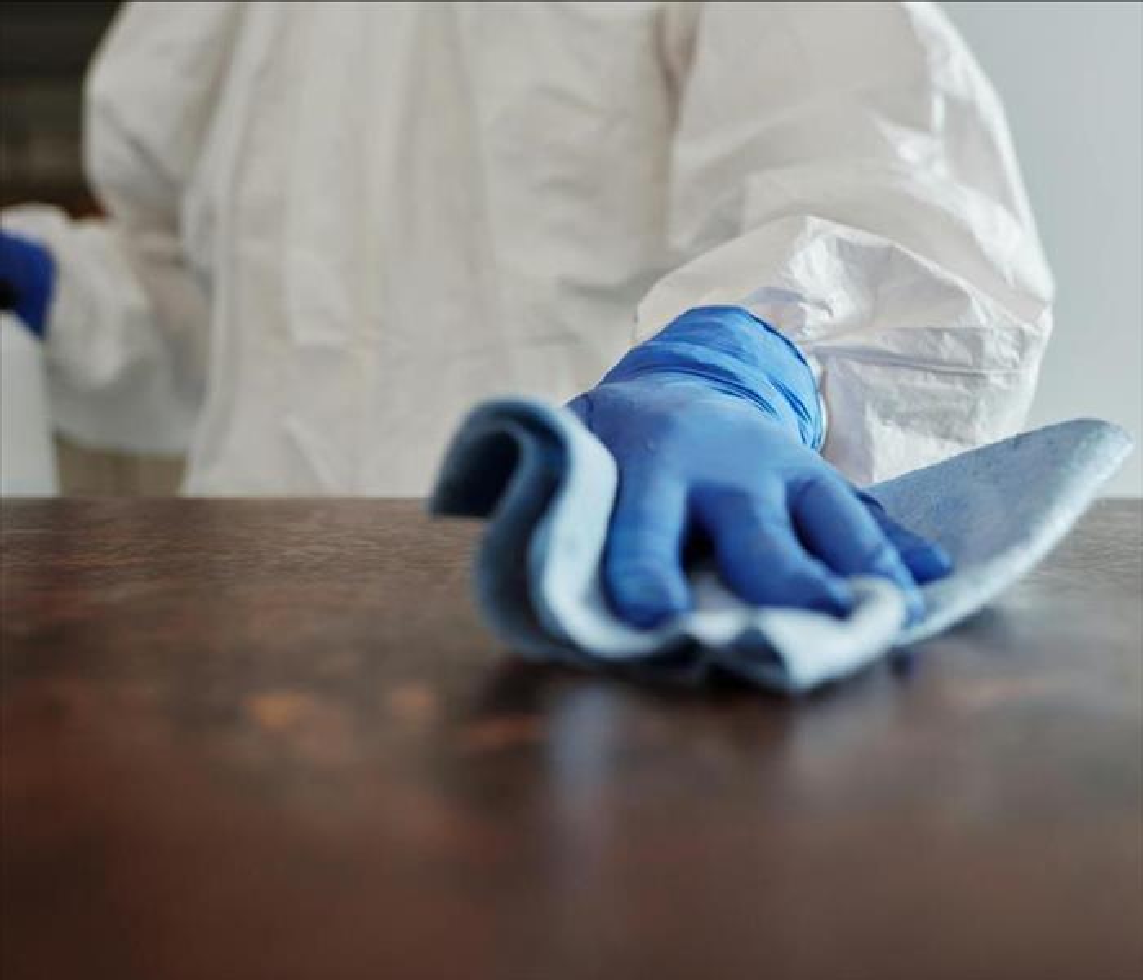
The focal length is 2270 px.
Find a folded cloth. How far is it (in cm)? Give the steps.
Pixel: (724, 629)
Edges: (479, 556), (1067, 531)
Apparent size = sqrt((1067 - 479)^2 + (556 - 531)^2) = 589 px
Actual size: about 21.7 cm
Distance from the camera = focal length * actual size / apparent size = 2270 * 21.7 / 589 = 83.6 cm
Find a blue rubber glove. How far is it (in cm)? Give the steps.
Pixel: (735, 477)
Edges: (621, 363), (915, 614)
Apparent size = sqrt((915 - 621)^2 + (614 - 363)^2) = 387 px
Actual size: about 15.5 cm
Distance from the camera = focal length * actual size / apparent size = 2270 * 15.5 / 387 = 90.9 cm
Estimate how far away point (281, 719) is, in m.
0.783
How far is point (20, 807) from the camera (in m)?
0.718
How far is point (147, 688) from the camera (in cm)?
82.1
